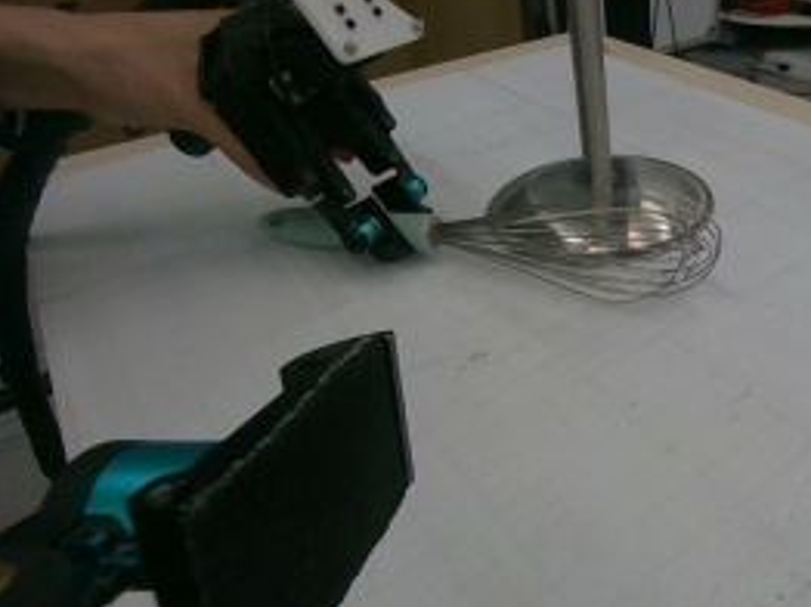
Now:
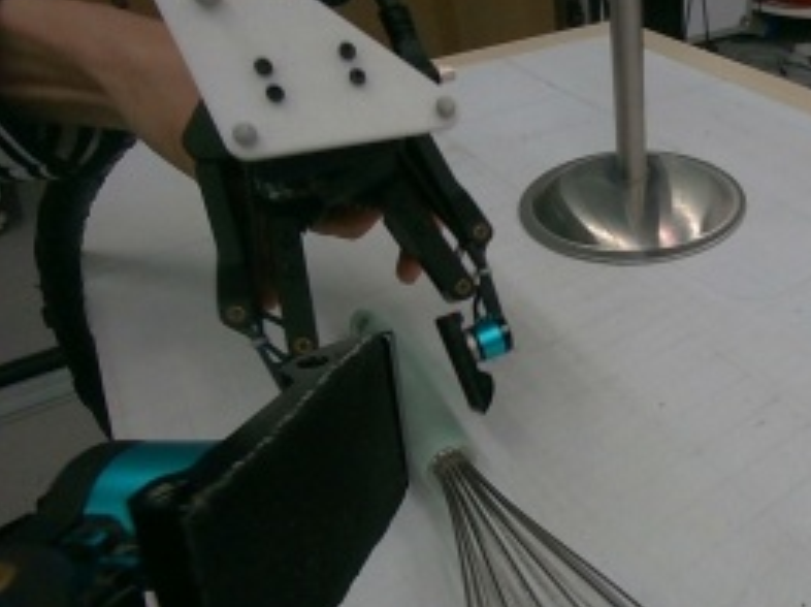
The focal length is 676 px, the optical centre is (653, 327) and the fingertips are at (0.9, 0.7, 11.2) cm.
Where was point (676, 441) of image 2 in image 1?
[649, 439]
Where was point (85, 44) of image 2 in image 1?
[45, 40]
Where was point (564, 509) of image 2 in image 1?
[537, 512]
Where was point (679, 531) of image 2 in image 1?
[653, 528]
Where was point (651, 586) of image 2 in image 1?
[626, 586]
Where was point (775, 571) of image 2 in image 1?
[751, 563]
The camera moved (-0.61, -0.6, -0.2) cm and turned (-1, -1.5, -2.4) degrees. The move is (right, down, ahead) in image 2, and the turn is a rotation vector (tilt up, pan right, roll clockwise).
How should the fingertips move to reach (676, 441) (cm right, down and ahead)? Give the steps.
Same point in image 1: (649, 439)
Lens distortion: small
With the camera's turn undone = (649, 439) rotated by (1, 1.5, 2.4) degrees = (662, 427)
Disparity in x = 662 - 676 = -14 px
Pixels from centre = 662 - 653 = 9 px
Depth = (focal length · move right - pixels from centre · move ahead) / disparity = (676 · (-0.61) - 9 · (-0.2)) / (-14) = (-412.36 - (-1.8)) / (-14) = -410.56 / (-14) = 29.3 cm
Right of the camera = (x - centre x) · depth / focal length = (676 - 653) · 29.3 / 676 = 1.0 cm
Down from the camera = (y - centre y) · depth / focal length = (441 - 327) · 29.3 / 676 = 4.9 cm
From the fingertips = (right, down, depth) - fingertips = (1.0, 4.9, 29.3) - (0.9, 0.7, 11.2) = (0.1, 4.2, 18.1) cm
If I closed now, would that point be between the fingertips? no
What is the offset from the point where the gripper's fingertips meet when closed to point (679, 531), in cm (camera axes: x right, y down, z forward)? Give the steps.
Same point in image 1: (653, 528)
Lens distortion: small, but the shift is too small to rely on once the turn is undone
Estimated depth ≈ 24.9 cm
Right of the camera = (x - centre x) · depth / focal length = (679 - 653) · 24.9 / 676 = 1.0 cm
Down from the camera = (y - centre y) · depth / focal length = (531 - 327) · 24.9 / 676 = 7.5 cm
From the fingertips = (right, down, depth) - fingertips = (1.0, 7.5, 24.9) - (0.9, 0.7, 11.2) = (0.1, 6.8, 13.7) cm
If I closed now, would that point be between the fingertips? no
